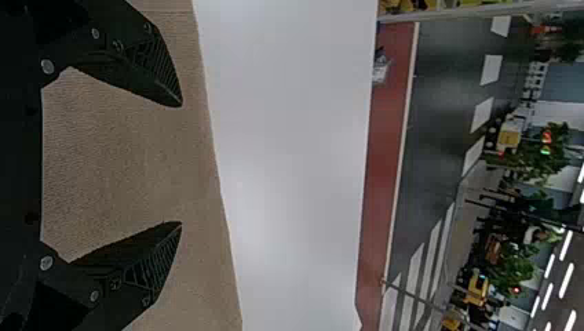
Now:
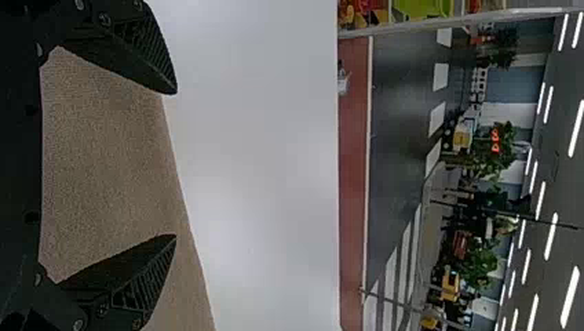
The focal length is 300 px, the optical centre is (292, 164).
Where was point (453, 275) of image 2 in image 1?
[482, 279]
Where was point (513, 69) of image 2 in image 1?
[578, 65]
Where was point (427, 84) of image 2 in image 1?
[475, 77]
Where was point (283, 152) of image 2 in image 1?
[309, 133]
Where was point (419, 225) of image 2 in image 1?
[450, 224]
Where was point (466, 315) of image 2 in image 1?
[491, 321]
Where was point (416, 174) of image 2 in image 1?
[452, 171]
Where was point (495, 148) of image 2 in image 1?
[545, 150]
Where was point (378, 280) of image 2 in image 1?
[400, 273]
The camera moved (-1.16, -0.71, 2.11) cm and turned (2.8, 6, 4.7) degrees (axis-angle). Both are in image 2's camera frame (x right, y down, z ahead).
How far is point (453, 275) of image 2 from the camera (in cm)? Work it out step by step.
Same point in image 1: (482, 279)
Lens distortion: small
Corrected for the turn = (482, 279) rotated by (-2.8, -6, -4.7) degrees = (452, 275)
Disparity in x = 452 - 453 = -1 px, too small to triangulate
Depth ≈ 773.7 cm
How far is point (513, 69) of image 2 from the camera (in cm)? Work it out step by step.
Same point in image 1: (578, 65)
Lens distortion: small
Corrected for the turn = (578, 65) rotated by (-2.8, -6, -4.7) degrees = (512, 69)
Disparity in x = 512 - 513 = -1 px, too small to triangulate
Depth ≈ 1096.0 cm
